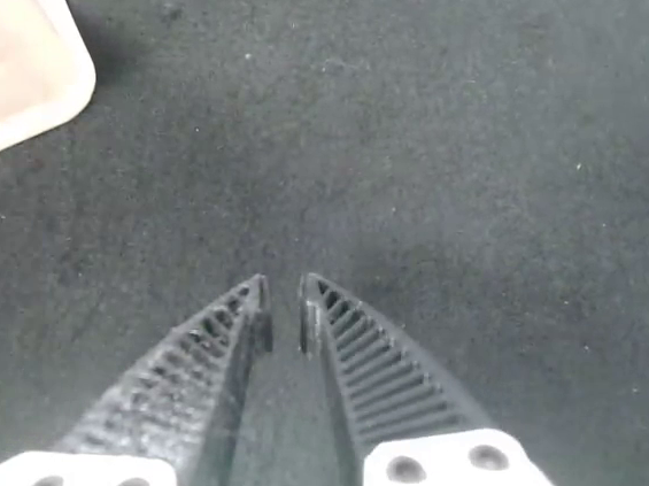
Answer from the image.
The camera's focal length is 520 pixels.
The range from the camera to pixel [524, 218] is 6.9 inches.
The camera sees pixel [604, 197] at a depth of 6.9 inches.
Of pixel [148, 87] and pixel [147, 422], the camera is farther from pixel [148, 87].
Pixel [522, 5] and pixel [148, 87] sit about 5.6 inches from each other.
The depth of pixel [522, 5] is 7.6 inches.
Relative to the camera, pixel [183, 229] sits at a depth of 7.0 inches.
